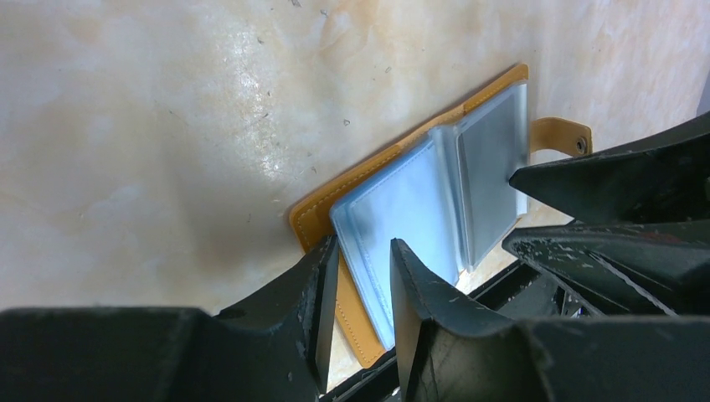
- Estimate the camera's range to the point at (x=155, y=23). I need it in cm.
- roughly 10 centimeters
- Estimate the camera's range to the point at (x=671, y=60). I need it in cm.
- roughly 36 centimeters
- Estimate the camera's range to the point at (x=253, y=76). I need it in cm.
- roughly 12 centimeters
